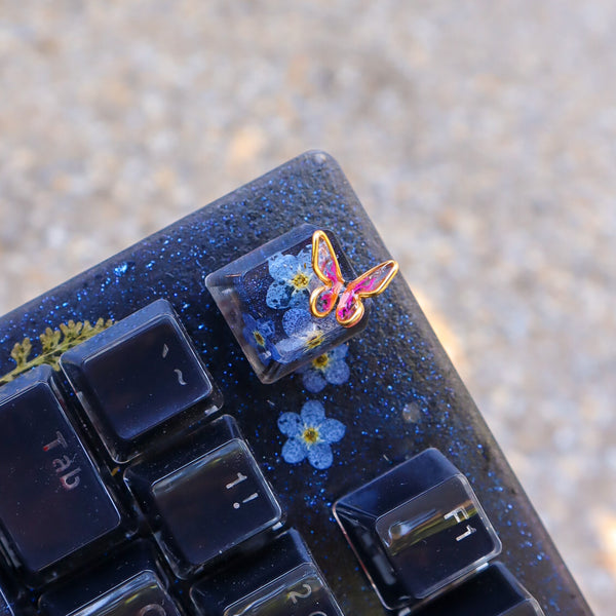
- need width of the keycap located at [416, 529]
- 1.8 centimeters wide.
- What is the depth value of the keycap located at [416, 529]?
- It's roughly 15.9 centimeters from the lens.
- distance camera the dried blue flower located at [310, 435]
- 17.1 centimeters or so.
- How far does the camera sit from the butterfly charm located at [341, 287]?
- Maybe 16.1 centimeters.
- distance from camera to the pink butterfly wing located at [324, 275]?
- It's roughly 16.0 centimeters from the lens.
